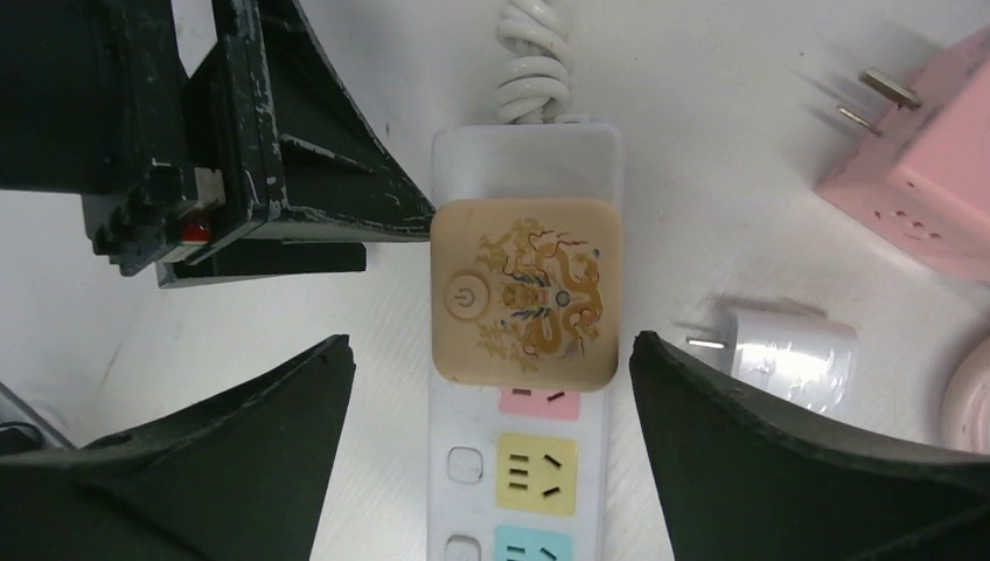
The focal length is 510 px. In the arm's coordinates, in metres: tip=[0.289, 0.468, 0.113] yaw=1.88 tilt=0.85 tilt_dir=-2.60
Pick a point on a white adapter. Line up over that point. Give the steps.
White adapter: pixel (792, 347)
Spot straight below the gripper: (492, 338)
Gap right in the picture ≈ 0.098 m
Gap up in the picture ≈ -0.011 m
Picture right, in the arm's axes = (cos(yaw), sin(yaw)) = (cos(1.88), sin(1.88)) = (-0.304, 0.953)
Picture up, in the arm's axes = (-sin(yaw), cos(yaw)) = (-0.953, -0.304)
Move = gap right * picture right + gap up * picture up = 0.098 * (-0.304, 0.953) + (-0.011) * (-0.953, -0.304) = (-0.019, 0.097) m
New position = tip + move = (0.289, 0.468) + (-0.019, 0.097) = (0.270, 0.565) m
Distance to move = sqrt((-0.019)^2 + 0.097^2) = 0.099 m
Already lined up (within 0.02 m)? 0.099 >= 0.02, so no
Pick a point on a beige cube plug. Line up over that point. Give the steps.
Beige cube plug: pixel (524, 251)
Spot straight below the gripper: (492, 338)
Gap right in the picture ≈ 0.010 m
Gap up in the picture ≈ 0.025 m
Picture right, in the arm's axes = (cos(yaw), sin(yaw)) = (cos(1.88), sin(1.88)) = (-0.304, 0.953)
Picture up, in the arm's axes = (-sin(yaw), cos(yaw)) = (-0.953, -0.304)
Move = gap right * picture right + gap up * picture up = 0.010 * (-0.304, 0.953) + 0.025 * (-0.953, -0.304) = (-0.027, 0.002) m
New position = tip + move = (0.289, 0.468) + (-0.027, 0.002) = (0.262, 0.470) m
Distance to move = sqrt((-0.027)^2 + 0.002^2) = 0.027 m
Already lined up (within 0.02 m)? 0.027 >= 0.02, so no
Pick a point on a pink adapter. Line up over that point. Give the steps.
Pink adapter: pixel (908, 186)
Spot straight below the gripper: (492, 338)
Gap right in the picture ≈ 0.118 m
Gap up in the picture ≈ 0.043 m
Picture right, in the arm's axes = (cos(yaw), sin(yaw)) = (cos(1.88), sin(1.88)) = (-0.304, 0.953)
Picture up, in the arm's axes = (-sin(yaw), cos(yaw)) = (-0.953, -0.304)
Move = gap right * picture right + gap up * picture up = 0.118 * (-0.304, 0.953) + 0.043 * (-0.953, -0.304) = (-0.077, 0.099) m
New position = tip + move = (0.289, 0.468) + (-0.077, 0.099) = (0.212, 0.567) m
Distance to move = sqrt((-0.077)^2 + 0.099^2) = 0.125 m
Already lined up (within 0.02 m)? 0.125 >= 0.02, so no
